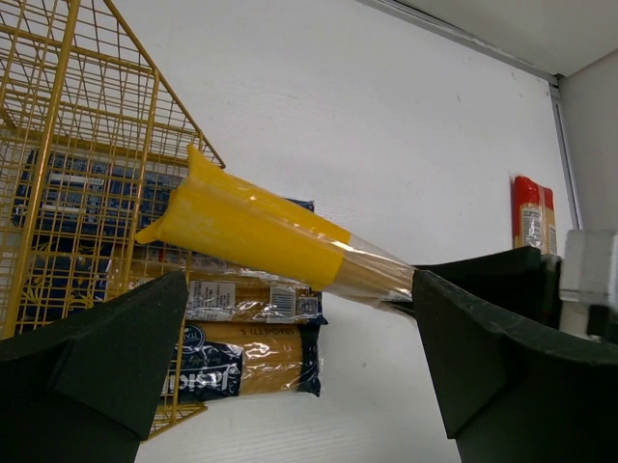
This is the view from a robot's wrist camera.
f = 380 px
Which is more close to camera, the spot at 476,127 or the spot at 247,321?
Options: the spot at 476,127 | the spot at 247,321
the spot at 247,321
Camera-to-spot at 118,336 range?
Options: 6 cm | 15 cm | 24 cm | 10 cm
10 cm
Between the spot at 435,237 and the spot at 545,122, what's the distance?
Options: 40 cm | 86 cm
40 cm
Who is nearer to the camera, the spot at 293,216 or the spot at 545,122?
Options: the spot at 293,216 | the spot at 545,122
the spot at 293,216
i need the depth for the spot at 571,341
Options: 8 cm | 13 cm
8 cm
